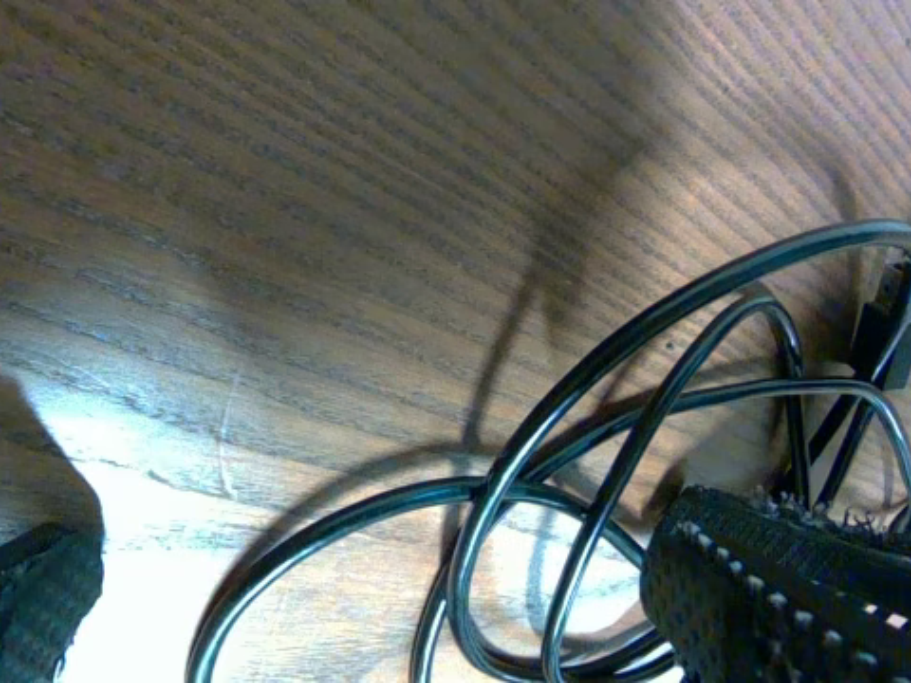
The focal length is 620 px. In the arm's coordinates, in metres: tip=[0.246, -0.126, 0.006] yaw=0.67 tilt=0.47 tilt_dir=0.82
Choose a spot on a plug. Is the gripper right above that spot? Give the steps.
Plug: at (873, 334)
Spot straight below the gripper: (315, 489)
Offset right in the image ≈ 0.157 m
Offset up in the image ≈ 0.008 m
Image right, in the arm's axes = (cos(yaw), sin(yaw)) = (cos(0.67), sin(0.67)) = (0.784, 0.621)
Image up, in the arm's axes = (-sin(yaw), cos(yaw)) = (-0.621, 0.784)
Move = offset right * image right + offset up * image up = 0.157 * (0.784, 0.621) + 0.008 * (-0.621, 0.784) = (0.118, 0.104) m
New position = tip + move = (0.246, -0.126) + (0.118, 0.104) = (0.364, -0.022) m
Length of the move = sqrt(0.118^2 + 0.104^2) = 0.157 m
Lined up (within 0.02 m)? 0.157 >= 0.02, so no
